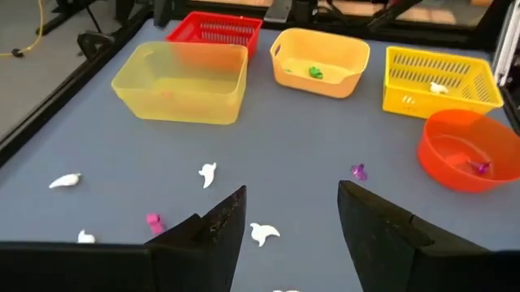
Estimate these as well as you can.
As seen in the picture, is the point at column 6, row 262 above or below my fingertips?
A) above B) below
B
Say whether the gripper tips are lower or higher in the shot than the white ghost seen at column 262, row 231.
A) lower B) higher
B
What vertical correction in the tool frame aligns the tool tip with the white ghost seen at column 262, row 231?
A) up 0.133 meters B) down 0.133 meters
B
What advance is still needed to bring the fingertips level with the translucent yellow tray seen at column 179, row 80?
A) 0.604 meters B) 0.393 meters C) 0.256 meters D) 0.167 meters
B
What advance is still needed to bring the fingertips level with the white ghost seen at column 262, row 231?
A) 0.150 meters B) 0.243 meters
A
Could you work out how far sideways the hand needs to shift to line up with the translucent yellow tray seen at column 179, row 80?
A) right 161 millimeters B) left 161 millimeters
B
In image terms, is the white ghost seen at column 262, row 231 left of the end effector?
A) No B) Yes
B
